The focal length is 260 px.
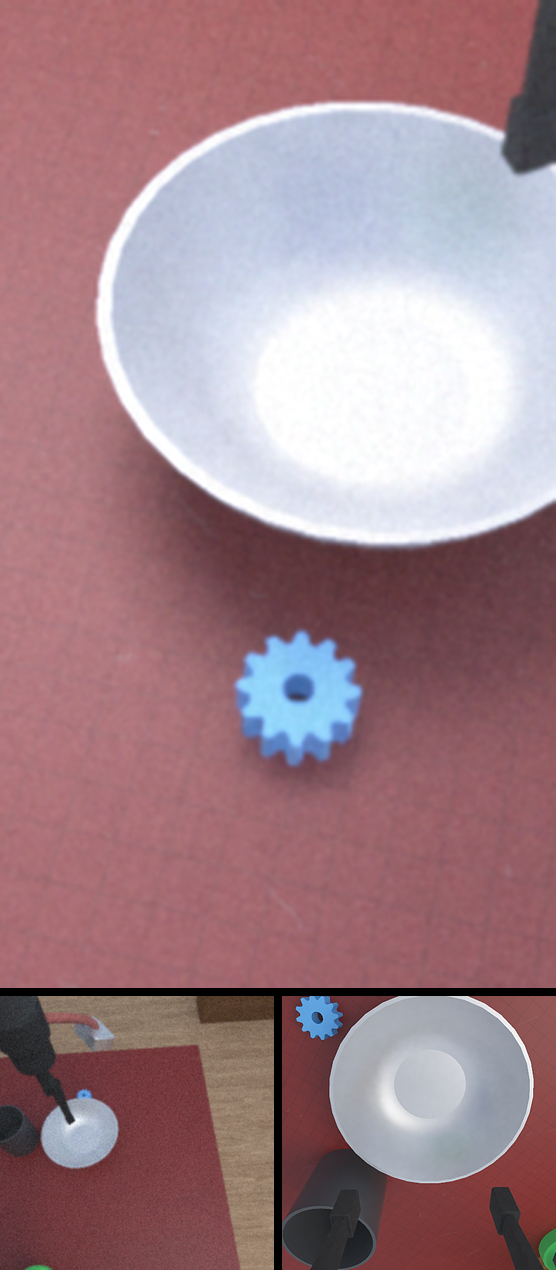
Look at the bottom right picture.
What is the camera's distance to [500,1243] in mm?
389

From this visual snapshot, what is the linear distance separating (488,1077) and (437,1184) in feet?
0.498

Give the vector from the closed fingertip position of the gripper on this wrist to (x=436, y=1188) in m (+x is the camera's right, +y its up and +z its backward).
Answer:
(0.019, -0.037, -0.200)

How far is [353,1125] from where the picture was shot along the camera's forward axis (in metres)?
0.252

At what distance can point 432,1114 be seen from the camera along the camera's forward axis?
0.934 ft

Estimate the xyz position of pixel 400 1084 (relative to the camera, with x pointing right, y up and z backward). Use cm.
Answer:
(-1.8, 4.9, -26.9)

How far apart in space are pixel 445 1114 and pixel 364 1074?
94mm

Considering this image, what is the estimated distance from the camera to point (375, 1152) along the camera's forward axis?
265 mm

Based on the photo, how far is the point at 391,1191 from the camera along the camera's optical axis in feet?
1.121

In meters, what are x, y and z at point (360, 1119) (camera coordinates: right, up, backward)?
(-0.058, 0.013, -0.258)

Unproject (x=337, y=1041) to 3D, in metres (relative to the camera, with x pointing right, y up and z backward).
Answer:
(-0.078, 0.087, -0.253)

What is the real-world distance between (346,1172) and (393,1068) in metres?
0.116

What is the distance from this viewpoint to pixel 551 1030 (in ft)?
0.808

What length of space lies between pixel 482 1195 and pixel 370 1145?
0.557 ft

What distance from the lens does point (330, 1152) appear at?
0.311 metres

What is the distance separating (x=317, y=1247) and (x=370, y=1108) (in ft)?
0.526

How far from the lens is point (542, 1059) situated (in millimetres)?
259

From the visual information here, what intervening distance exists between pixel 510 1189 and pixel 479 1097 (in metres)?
0.142

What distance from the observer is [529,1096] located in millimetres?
223
